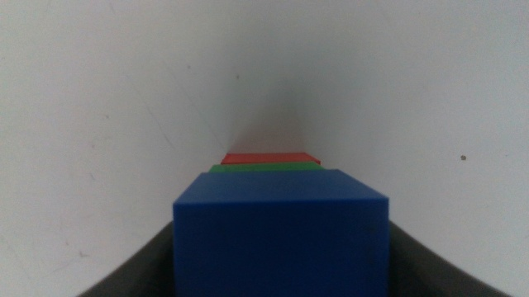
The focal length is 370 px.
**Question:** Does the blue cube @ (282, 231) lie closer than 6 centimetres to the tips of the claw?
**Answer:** yes

